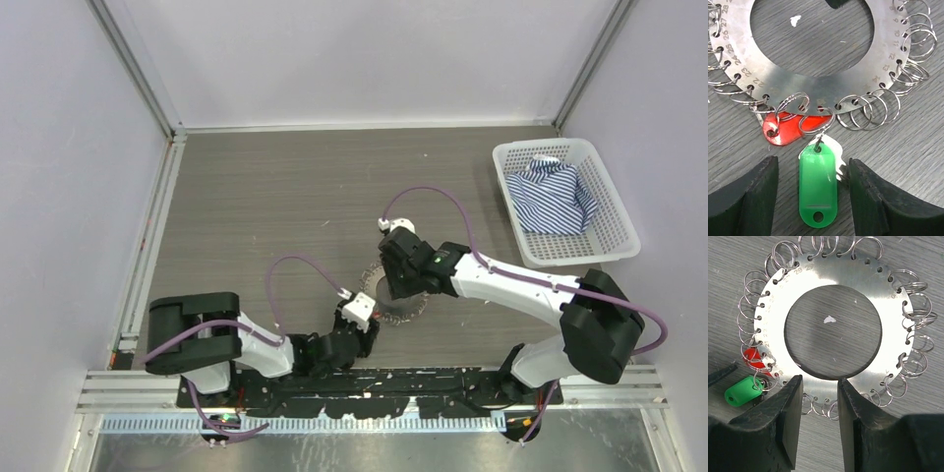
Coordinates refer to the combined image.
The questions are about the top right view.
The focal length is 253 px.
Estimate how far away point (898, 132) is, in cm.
16.4
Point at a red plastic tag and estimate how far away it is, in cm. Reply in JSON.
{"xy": [788, 130], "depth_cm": 15.5}
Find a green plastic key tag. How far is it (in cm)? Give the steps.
Position in the image: (817, 189)
Edge pixels: (818, 146), (818, 228)
Size in the image = 228 - 146 = 82 px
Real size ≈ 4.7 cm
Distance from the camera = focal length * real size / size in the image = 253 * 4.7 / 82 = 14.5 cm
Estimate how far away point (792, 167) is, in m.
0.153
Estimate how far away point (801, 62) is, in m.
0.172
